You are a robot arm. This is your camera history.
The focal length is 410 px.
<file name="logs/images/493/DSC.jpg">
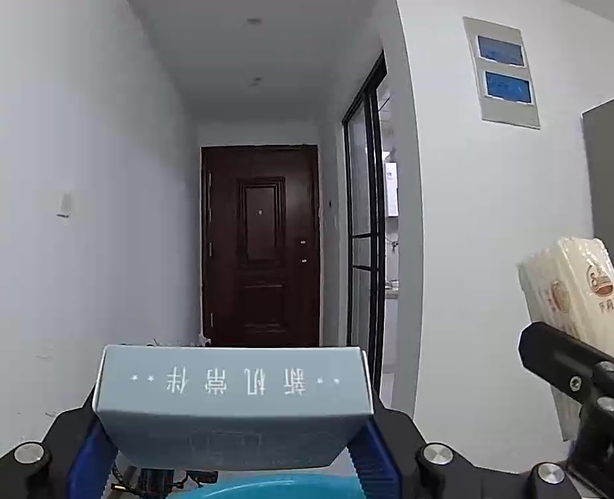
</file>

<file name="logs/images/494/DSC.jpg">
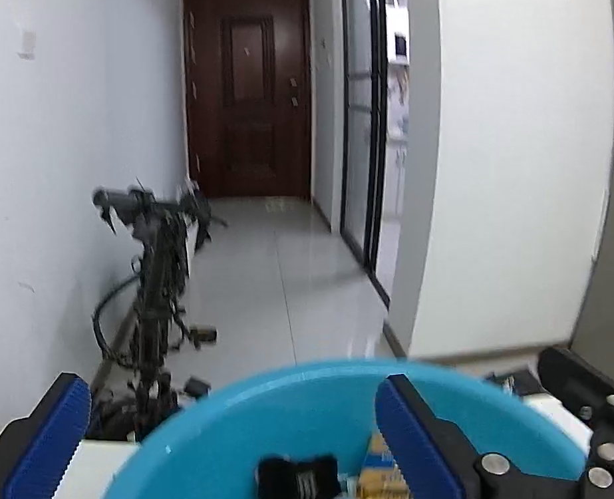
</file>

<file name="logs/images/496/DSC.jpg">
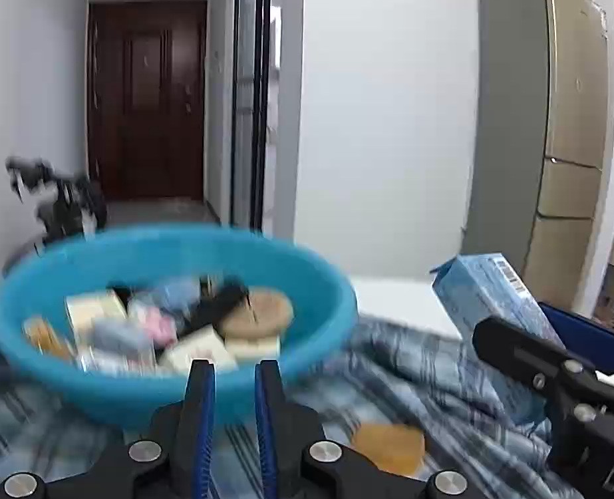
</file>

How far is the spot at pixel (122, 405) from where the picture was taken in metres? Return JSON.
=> {"result_m": 0.25}
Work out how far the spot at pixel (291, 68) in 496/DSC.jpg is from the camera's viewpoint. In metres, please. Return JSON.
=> {"result_m": 1.61}
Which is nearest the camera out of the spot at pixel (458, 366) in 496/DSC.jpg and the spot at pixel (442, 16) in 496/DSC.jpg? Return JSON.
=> {"result": "spot at pixel (458, 366) in 496/DSC.jpg"}
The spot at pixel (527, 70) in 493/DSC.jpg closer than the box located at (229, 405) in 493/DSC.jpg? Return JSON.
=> {"result": false}
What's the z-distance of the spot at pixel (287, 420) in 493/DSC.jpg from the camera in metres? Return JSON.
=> {"result_m": 0.08}
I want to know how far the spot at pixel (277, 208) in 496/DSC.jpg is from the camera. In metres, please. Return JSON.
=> {"result_m": 1.90}
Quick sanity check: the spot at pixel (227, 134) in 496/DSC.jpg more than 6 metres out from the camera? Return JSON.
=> {"result": false}
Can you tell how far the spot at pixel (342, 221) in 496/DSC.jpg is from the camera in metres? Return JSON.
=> {"result_m": 1.79}
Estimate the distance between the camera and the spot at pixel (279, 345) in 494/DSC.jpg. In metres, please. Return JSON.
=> {"result_m": 1.79}
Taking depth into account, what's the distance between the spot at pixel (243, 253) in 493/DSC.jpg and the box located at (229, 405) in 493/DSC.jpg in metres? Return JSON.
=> {"result_m": 4.06}
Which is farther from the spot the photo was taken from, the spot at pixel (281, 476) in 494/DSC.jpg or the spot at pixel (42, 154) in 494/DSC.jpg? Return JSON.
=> {"result": "spot at pixel (42, 154) in 494/DSC.jpg"}
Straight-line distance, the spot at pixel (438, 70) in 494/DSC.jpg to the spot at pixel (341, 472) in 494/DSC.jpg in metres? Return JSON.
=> {"result_m": 1.31}
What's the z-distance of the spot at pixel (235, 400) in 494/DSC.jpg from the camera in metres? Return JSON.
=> {"result_m": 0.29}
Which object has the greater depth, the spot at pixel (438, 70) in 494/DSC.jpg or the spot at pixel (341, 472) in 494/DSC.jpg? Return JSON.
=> {"result": "spot at pixel (438, 70) in 494/DSC.jpg"}
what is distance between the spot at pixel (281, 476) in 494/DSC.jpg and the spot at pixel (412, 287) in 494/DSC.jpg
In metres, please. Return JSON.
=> {"result_m": 1.41}
